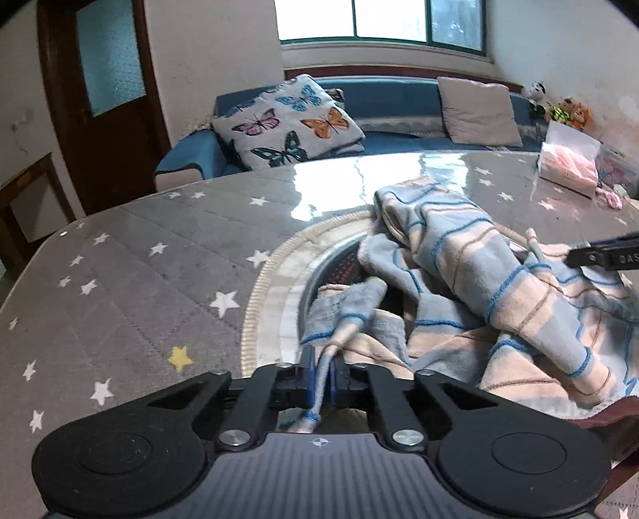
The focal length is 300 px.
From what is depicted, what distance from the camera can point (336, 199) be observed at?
343 millimetres

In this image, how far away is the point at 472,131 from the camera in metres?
1.520

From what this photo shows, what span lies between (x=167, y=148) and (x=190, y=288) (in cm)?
180.6

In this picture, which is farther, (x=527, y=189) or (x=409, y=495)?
(x=527, y=189)

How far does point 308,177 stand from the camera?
40.1 centimetres

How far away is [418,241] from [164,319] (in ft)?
0.704

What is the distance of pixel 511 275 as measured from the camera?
0.458 feet

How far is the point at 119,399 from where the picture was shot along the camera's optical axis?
0.163 metres

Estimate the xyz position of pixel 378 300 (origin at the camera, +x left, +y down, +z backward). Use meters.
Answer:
(-0.032, 0.012, -0.164)

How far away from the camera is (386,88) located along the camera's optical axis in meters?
1.469

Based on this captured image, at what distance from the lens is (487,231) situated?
0.590 feet

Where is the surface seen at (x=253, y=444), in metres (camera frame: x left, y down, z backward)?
(0.015, 0.038, -0.059)

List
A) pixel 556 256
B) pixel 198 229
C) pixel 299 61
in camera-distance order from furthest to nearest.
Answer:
pixel 299 61
pixel 198 229
pixel 556 256

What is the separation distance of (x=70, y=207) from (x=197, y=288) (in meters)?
2.308

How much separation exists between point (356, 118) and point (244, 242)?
5.229ft

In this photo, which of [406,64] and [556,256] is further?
[406,64]

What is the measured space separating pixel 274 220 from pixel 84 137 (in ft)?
7.450

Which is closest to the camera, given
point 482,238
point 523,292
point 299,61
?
point 523,292

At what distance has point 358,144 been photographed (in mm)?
1369

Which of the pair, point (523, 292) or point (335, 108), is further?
point (335, 108)

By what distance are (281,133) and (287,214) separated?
3.572ft

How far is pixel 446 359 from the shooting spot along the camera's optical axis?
0.509ft

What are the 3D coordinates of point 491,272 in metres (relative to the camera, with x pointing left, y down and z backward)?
(-0.098, -0.004, -0.149)
